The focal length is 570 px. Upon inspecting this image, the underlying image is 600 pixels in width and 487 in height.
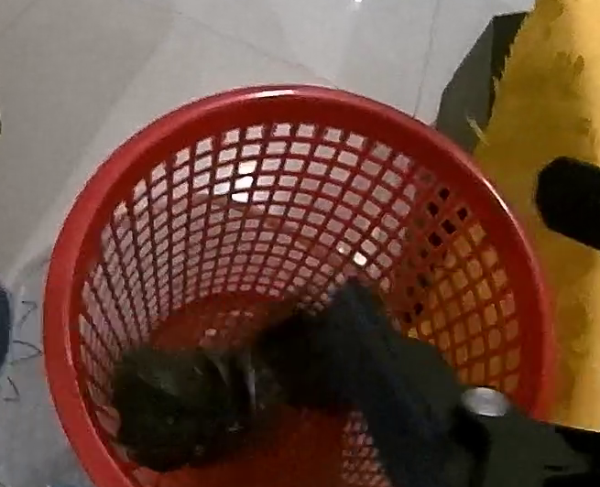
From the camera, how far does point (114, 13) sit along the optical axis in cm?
77.5

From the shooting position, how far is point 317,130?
270 millimetres

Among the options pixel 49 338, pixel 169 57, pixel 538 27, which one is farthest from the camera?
pixel 169 57

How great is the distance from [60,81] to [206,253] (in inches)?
19.60

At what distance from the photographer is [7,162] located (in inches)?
24.46

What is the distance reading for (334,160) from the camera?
282 mm

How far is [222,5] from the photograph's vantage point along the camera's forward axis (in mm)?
839

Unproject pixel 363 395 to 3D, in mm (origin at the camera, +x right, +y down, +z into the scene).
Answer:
(12, 27, 99)

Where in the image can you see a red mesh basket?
[305, 103]

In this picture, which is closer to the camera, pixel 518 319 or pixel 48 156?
pixel 518 319

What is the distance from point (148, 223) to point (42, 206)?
16.62 inches

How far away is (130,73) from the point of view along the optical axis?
73.3 cm

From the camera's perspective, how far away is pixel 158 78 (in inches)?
29.21

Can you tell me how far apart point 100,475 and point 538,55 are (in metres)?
0.426

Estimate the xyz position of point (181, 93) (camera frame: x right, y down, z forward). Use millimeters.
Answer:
(-159, -204, 740)

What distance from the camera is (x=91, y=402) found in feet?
0.615

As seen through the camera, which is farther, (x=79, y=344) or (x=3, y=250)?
(x=3, y=250)

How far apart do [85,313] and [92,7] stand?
0.722 metres
